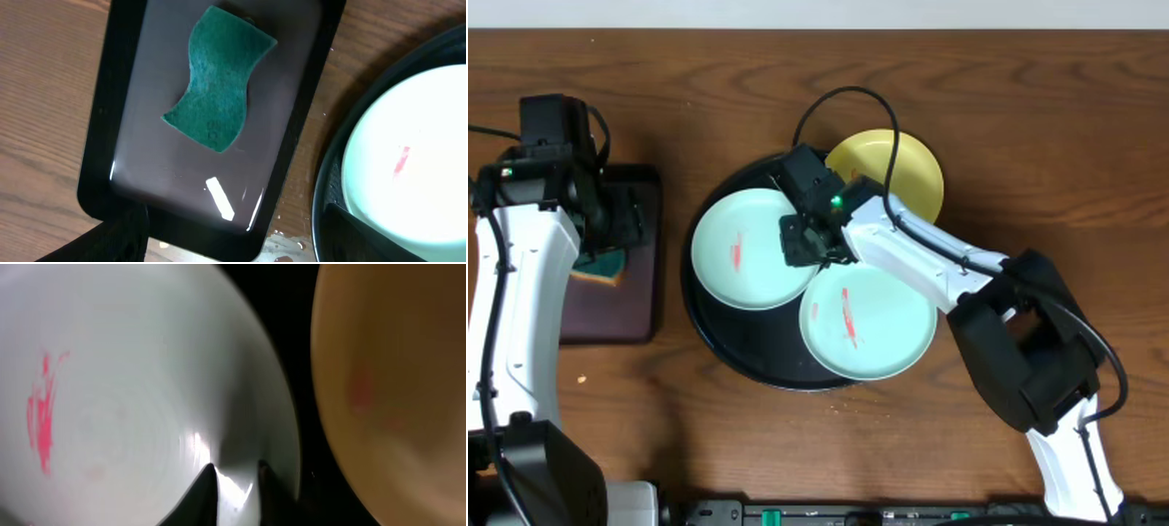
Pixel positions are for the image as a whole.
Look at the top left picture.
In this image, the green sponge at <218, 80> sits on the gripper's left.
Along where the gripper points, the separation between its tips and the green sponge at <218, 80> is 0.14 meters.
